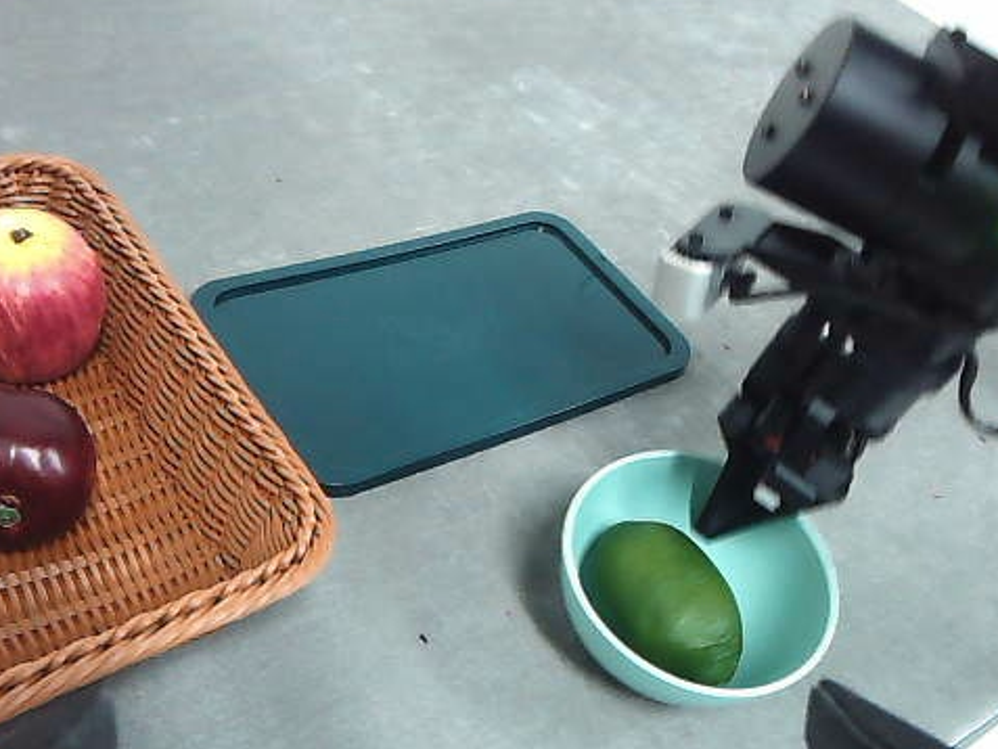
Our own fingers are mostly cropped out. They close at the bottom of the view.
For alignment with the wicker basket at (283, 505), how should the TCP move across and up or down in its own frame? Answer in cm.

left by 7.5 / down by 7.3

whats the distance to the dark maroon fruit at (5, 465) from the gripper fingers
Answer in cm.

30.2

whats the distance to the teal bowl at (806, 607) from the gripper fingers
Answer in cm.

32.8

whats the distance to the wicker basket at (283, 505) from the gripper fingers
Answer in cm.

27.6

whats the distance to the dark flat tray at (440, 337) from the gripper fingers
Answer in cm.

44.1

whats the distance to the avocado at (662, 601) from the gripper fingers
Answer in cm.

29.2

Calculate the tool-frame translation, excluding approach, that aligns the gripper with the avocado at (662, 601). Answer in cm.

right by 8.2 / down by 11.7

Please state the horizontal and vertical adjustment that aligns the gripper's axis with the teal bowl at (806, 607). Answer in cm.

right by 14.8 / down by 12.5

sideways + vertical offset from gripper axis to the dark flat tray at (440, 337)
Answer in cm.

left by 1.5 / down by 4.2

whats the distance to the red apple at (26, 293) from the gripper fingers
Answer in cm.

36.8

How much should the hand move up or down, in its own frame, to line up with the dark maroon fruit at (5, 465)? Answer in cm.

down by 5.0

